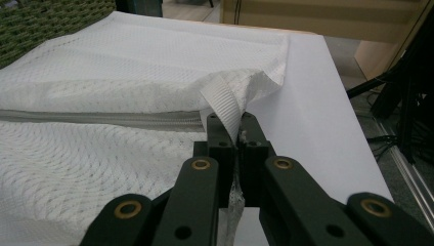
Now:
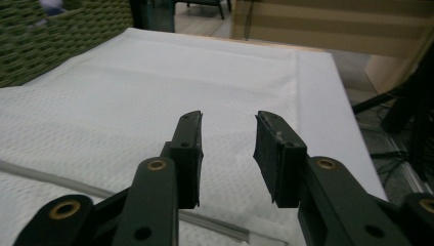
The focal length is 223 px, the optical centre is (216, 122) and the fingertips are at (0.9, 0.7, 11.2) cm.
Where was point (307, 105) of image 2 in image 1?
[300, 88]
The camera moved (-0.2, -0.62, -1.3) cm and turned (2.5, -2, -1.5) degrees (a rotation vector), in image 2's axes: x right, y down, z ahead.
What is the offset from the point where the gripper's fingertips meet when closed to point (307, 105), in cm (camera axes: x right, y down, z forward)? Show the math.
Match in image 1: (300, 88)
Lens distortion: small
With the camera's turn undone = (300, 88) rotated by (-2.5, 2, 1.5) degrees = (309, 100)
Parallax in y = 100 - 105 = -5 px, too small to triangulate
Depth ≈ 30.7 cm
Right of the camera = (x - centre x) · depth / focal length = (307 - 216) · 30.7 / 223 = 12.5 cm
Down from the camera = (y - centre y) · depth / focal length = (105 - 122) · 30.7 / 223 = -2.3 cm
Offset = (right, down, depth) - fingertips = (12.5, -2.3, 30.7) - (0.9, 0.7, 11.2) = (11.6, -3.0, 19.5) cm
Is that point where the fingertips would close? no
